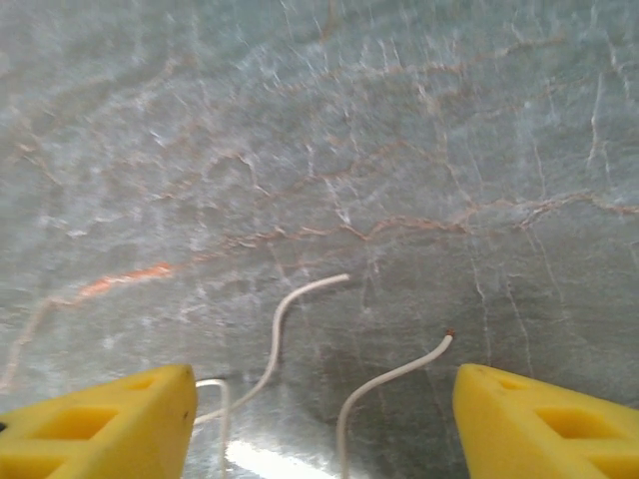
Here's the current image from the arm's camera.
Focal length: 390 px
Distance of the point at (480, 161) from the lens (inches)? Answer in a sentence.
The depth of the point at (480, 161) is 4.7 inches.

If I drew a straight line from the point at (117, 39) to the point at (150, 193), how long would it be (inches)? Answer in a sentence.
The segment joining the point at (117, 39) and the point at (150, 193) has a length of 3.7 inches.

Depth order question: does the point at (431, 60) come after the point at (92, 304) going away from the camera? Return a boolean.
false

